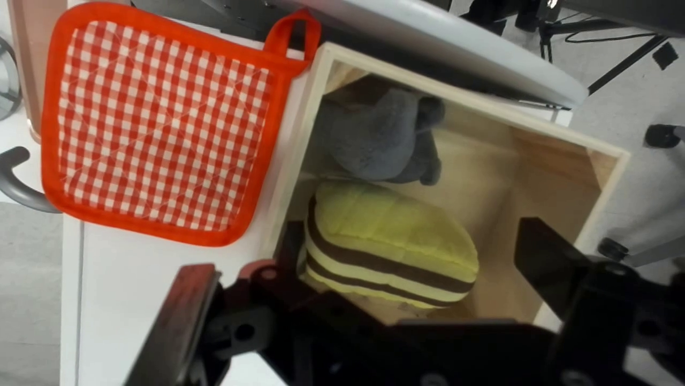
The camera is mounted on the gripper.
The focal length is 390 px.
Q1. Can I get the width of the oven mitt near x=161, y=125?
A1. I'd estimate 10.9 centimeters.

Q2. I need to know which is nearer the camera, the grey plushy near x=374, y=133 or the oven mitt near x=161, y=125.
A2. The closer one is the grey plushy.

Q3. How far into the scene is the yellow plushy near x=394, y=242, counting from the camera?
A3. Close to 17.0 centimeters.

